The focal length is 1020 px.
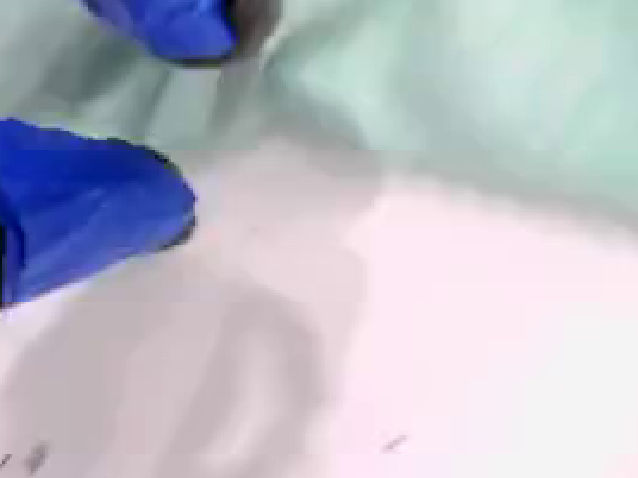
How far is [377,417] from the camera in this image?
15.3cm

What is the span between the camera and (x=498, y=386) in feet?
0.48

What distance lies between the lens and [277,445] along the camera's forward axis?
16.0cm

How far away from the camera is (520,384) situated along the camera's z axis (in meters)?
0.14

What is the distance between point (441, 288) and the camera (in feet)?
0.49

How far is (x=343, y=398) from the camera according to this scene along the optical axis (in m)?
0.16

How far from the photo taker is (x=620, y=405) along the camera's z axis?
5.46 inches

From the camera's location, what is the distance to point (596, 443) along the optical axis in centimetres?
13.9

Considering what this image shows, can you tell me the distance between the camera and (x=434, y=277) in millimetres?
151
